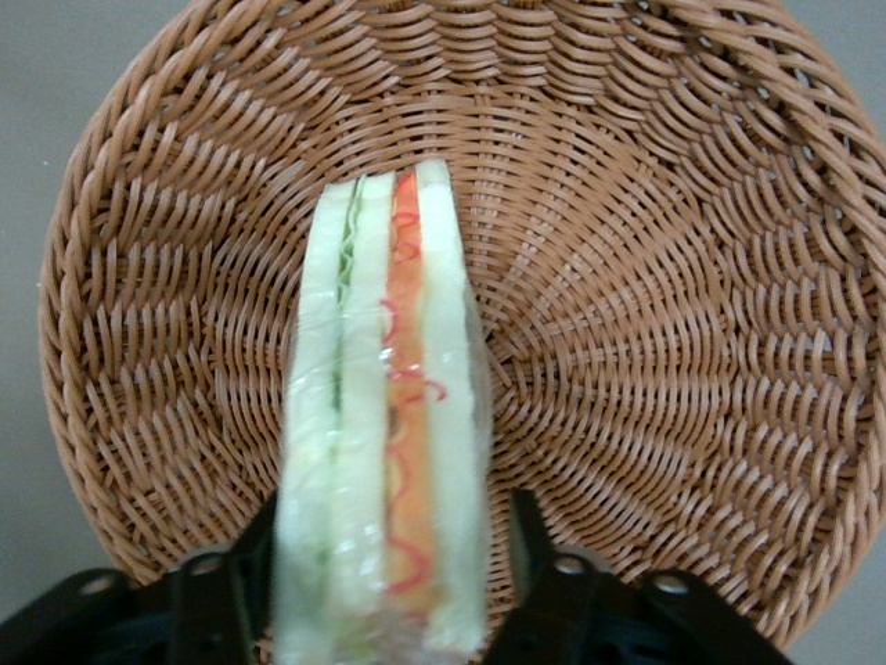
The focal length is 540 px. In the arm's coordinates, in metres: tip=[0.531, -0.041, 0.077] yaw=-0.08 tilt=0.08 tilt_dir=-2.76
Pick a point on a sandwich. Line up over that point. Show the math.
Sandwich: at (381, 416)
Going straight down, the gripper lands at: (406, 511)
Error right in the image ≈ -0.004 m
Error up in the image ≈ 0.037 m
Image right, in the arm's axes = (cos(yaw), sin(yaw)) = (cos(-0.08), sin(-0.08)) = (0.997, -0.080)
Image up, in the arm's axes = (-sin(yaw), cos(yaw)) = (0.080, 0.997)
Move = error right × image right + error up × image up = -0.004 × (0.997, -0.080) + 0.037 × (0.080, 0.997) = (-0.001, 0.037) m
Target = tip + move = (0.531, -0.041) + (-0.001, 0.037) = (0.530, -0.004) m
Length of the move = √((-0.001)² + 0.037²) = 0.037 m
Lined up before moving (within 0.02 m)? 0.037 ≥ 0.02, so no
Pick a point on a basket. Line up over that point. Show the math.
Basket: at (665, 277)
Going straight down, the gripper lands at: (406, 511)
Error right in the image ≈ 0.091 m
Error up in the image ≈ 0.066 m
Image right, in the arm's axes = (cos(yaw), sin(yaw)) = (cos(-0.08), sin(-0.08)) = (0.997, -0.080)
Image up, in the arm's axes = (-sin(yaw), cos(yaw)) = (0.080, 0.997)
Move = error right × image right + error up × image up = 0.091 × (0.997, -0.080) + 0.066 × (0.080, 0.997) = (0.096, 0.059) m
Target = tip + move = (0.531, -0.041) + (0.096, 0.059) = (0.627, 0.018) m
Length of the move = √(0.096² + 0.059²) = 0.113 m
Lined up before moving (within 0.02 m)? 0.113 ≥ 0.02, so no
